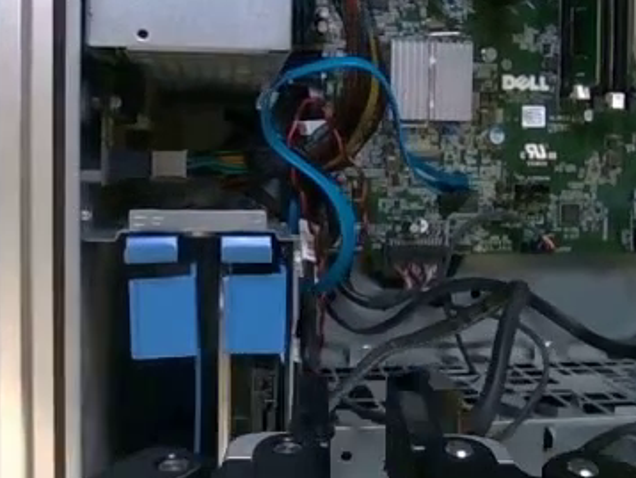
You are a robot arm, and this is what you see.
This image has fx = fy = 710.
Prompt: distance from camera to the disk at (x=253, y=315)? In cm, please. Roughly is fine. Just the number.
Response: 23

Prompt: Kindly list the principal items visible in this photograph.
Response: Circuit board, heat sink, cables, blue plastic tabs, metal chassis, gripper

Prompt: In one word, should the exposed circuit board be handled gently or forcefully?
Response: Gently

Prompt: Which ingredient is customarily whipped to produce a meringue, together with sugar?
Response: Egg whites

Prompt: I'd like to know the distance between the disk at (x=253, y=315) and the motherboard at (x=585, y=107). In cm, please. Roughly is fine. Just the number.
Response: 25

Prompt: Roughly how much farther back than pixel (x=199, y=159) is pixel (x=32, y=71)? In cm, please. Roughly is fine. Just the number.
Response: 7

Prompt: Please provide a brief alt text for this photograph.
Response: The inside of an open desktop computer is seen from above, with a gripper at the bottom edge.

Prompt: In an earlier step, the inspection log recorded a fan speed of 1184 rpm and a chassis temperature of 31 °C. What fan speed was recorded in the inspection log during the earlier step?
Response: The recorded fan speed was 1184 rpm.

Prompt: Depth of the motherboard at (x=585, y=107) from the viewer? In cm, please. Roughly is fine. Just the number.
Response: 38

